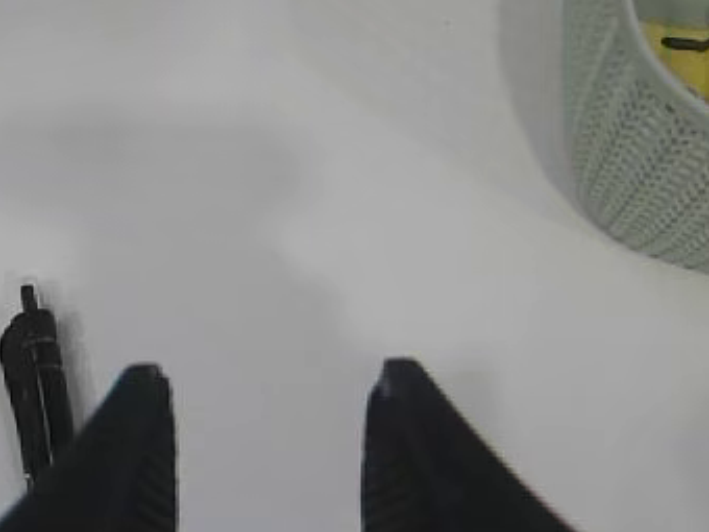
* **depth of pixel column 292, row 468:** 274 millimeters.
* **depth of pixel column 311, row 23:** 329 millimeters.
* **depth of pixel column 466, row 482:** 92 millimeters.
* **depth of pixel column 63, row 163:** 302 millimeters.
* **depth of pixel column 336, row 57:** 325 millimeters.
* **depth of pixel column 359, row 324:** 291 millimeters.
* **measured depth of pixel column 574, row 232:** 308 millimeters.
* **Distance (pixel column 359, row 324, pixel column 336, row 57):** 90 millimeters.
